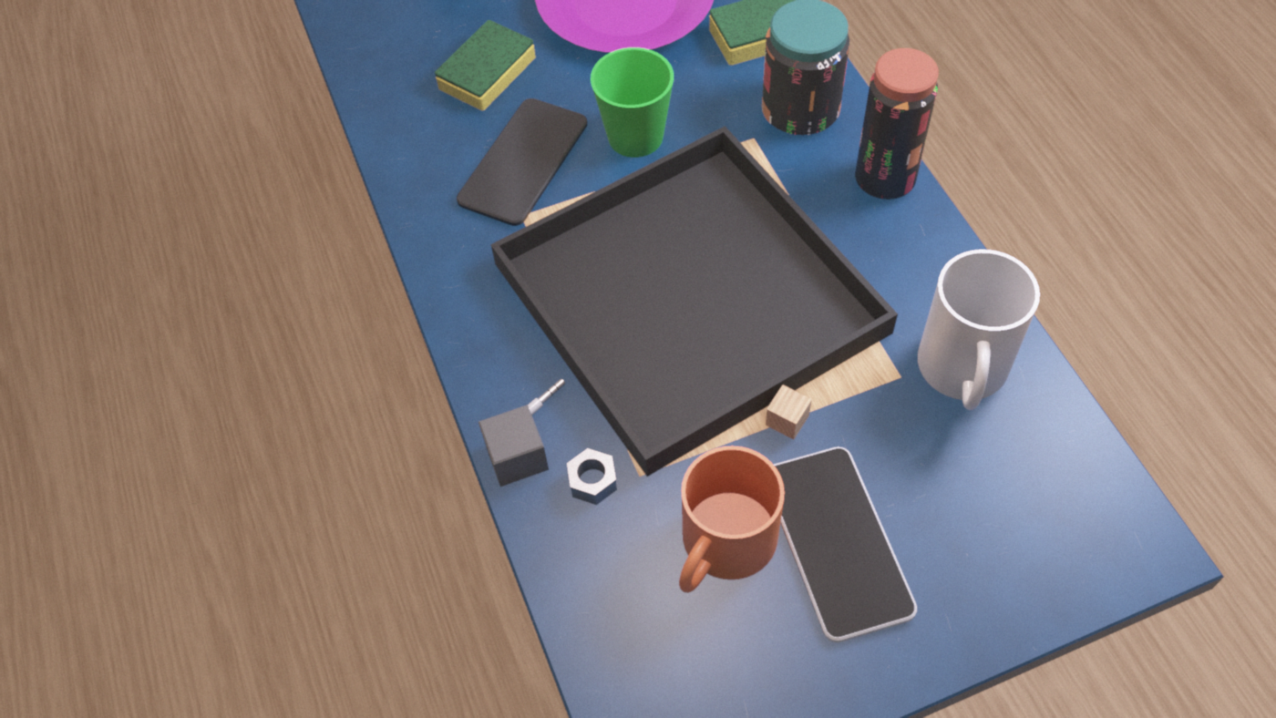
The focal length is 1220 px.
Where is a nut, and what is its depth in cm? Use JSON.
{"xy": [585, 465], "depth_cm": 104.4}
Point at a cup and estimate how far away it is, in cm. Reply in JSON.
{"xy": [633, 87], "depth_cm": 124.0}
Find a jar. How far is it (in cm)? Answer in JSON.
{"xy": [805, 66], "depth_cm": 116.6}
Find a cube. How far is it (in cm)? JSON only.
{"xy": [787, 412], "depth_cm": 104.5}
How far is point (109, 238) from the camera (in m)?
2.237
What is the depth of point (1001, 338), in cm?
99.4
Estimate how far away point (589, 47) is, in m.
1.301
